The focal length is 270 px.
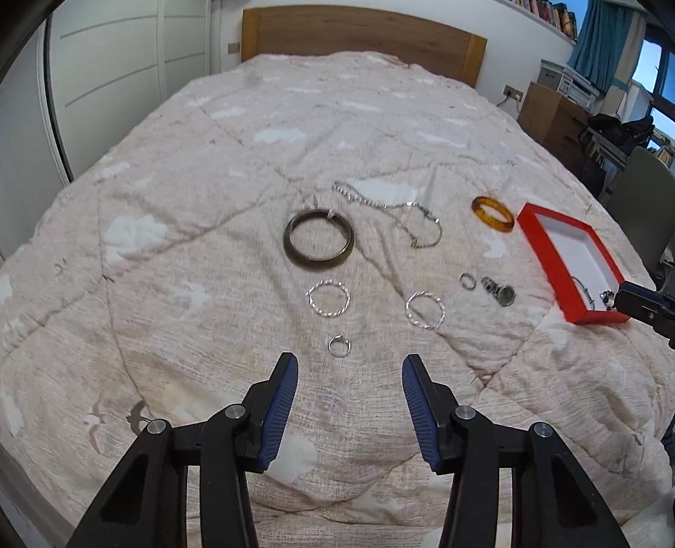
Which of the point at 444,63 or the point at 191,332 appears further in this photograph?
the point at 444,63

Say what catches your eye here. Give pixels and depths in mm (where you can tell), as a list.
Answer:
- quilt [188, 253]: 265 mm
- small ring [339, 345]

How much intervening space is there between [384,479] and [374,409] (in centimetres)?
5.8

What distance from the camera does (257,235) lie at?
0.937 ft

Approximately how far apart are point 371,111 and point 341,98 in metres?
0.15

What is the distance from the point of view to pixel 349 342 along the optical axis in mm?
227

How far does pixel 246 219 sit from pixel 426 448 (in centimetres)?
29.0

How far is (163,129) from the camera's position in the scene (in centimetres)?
52.6

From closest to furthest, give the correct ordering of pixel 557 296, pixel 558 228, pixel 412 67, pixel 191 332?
pixel 191 332 → pixel 557 296 → pixel 558 228 → pixel 412 67

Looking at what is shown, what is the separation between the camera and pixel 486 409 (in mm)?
187

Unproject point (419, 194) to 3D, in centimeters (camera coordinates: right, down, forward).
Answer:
(11.5, -11.3, 36.4)

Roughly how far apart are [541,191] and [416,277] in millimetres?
490

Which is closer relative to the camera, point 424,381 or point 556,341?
point 424,381

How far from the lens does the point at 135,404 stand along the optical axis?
162 millimetres

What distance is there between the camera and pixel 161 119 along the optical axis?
596 millimetres

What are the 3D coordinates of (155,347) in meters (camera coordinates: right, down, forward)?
(-0.163, 0.062, 0.197)

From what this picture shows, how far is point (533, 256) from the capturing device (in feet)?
1.04

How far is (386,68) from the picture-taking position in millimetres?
1099
